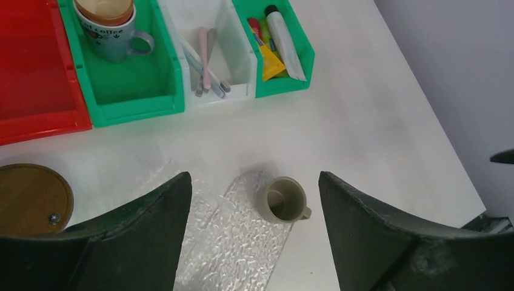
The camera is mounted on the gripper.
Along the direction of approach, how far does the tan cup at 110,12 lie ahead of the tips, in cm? 23.3 centimeters
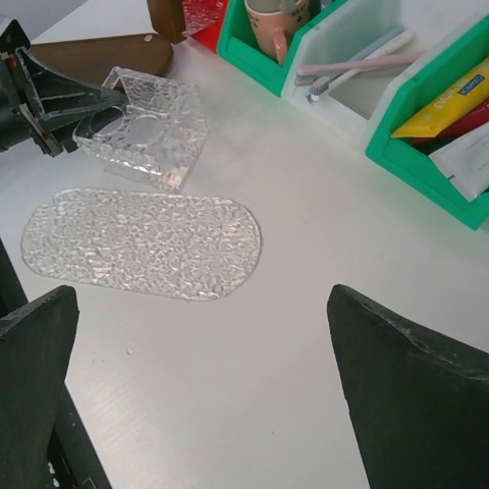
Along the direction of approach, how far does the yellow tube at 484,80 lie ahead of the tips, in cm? 27.4 centimeters
